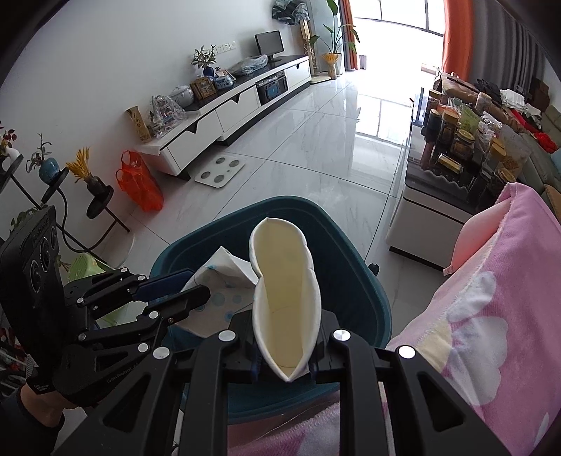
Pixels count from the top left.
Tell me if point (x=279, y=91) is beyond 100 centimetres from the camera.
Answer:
yes
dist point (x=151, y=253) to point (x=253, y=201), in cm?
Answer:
approximately 67.1 centimetres
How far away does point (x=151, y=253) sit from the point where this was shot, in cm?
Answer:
approximately 107.9 centimetres
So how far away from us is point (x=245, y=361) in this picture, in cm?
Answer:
approximately 6.8 centimetres
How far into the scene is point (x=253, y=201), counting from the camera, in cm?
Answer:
approximately 115.5 centimetres
